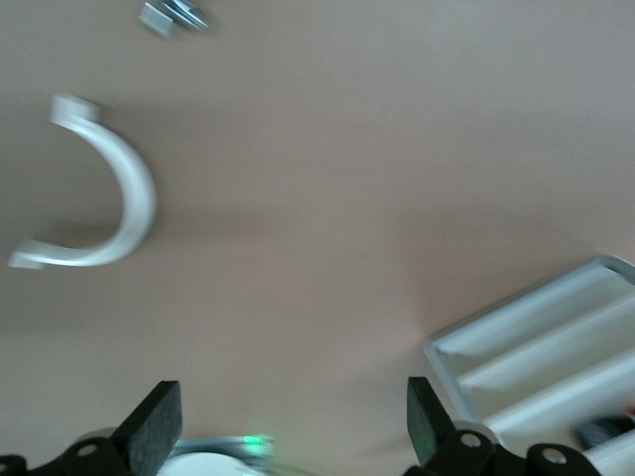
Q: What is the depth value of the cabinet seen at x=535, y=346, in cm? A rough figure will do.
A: 47 cm.
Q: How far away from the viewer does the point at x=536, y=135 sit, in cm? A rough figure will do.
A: 44 cm.
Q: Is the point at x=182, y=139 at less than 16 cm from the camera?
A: No.
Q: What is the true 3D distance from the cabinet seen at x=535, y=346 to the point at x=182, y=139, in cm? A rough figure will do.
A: 47 cm.
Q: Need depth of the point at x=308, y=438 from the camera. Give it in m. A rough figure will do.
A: 0.62 m.
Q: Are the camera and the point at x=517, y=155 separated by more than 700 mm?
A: No.
